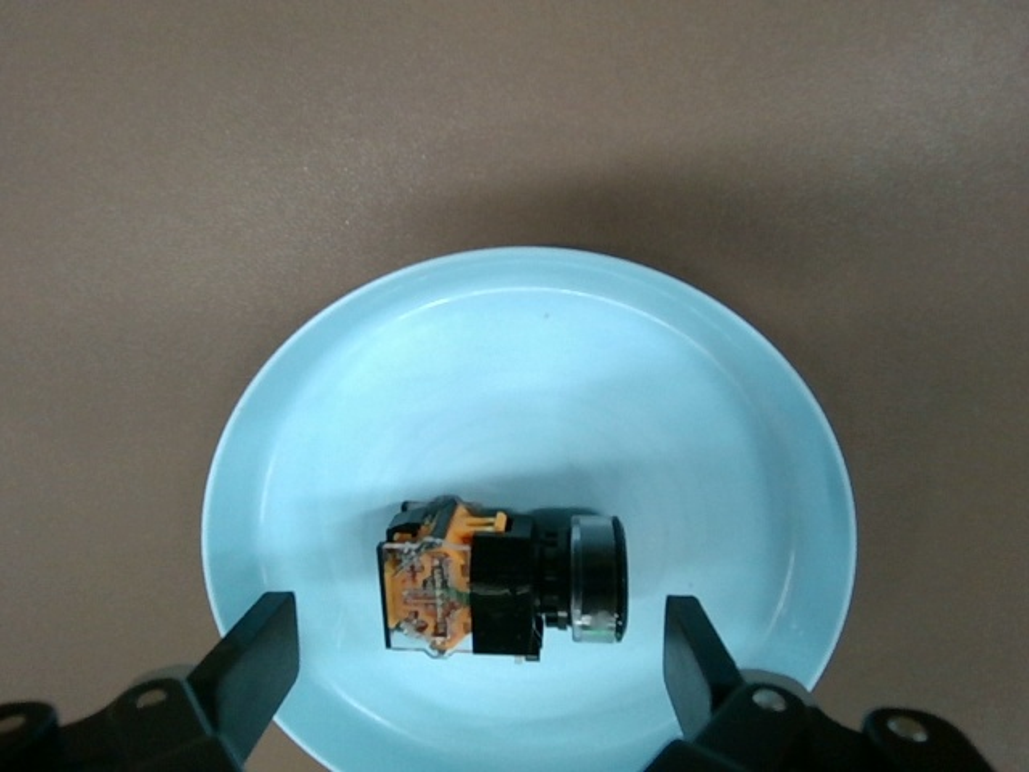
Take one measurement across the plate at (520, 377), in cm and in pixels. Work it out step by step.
True size ≈ 17.9 cm
Opposite edges: (204, 509), (852, 509)
Size in the image = 852 - 204 = 648 px
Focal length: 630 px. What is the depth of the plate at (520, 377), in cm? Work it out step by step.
Depth = focal length · true size / size in the image = 630 · 17.9 / 648 = 17.4 cm
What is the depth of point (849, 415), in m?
0.183
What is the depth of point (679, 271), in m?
0.174
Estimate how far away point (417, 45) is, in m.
0.160
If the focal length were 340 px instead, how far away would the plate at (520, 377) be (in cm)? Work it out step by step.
Depth = focal length · true size / size in the image = 340 · 17.9 / 648 = 9.4 cm
